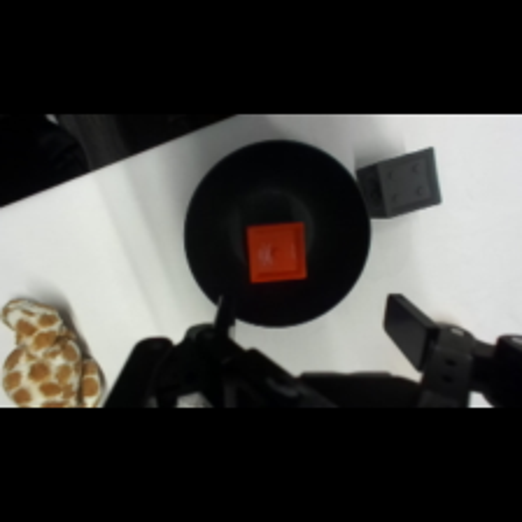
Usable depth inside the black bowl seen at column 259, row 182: 6cm
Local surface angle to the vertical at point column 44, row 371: 58 deg
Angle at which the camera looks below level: 81 deg
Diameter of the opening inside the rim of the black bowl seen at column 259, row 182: 17cm
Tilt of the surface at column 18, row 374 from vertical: 69 deg
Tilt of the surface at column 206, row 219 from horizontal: 66 deg
